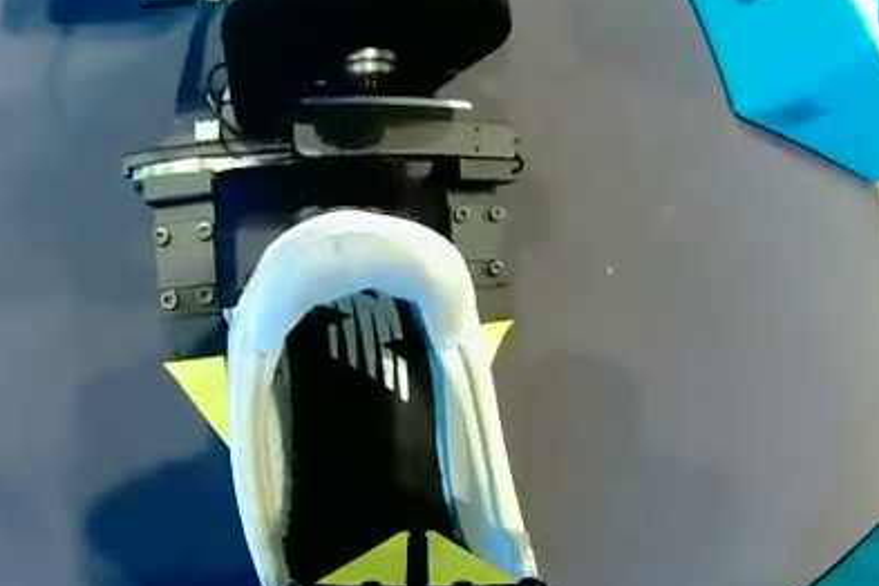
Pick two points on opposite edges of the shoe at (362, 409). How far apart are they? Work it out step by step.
Real size ≈ 6.8 cm
Edge pixels: (232, 439), (491, 380)
Apparent size = sqrt((491 - 232)^2 + (439 - 380)^2) = 266 px
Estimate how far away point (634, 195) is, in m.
0.23
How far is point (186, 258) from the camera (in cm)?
13.1
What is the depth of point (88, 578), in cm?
16.9
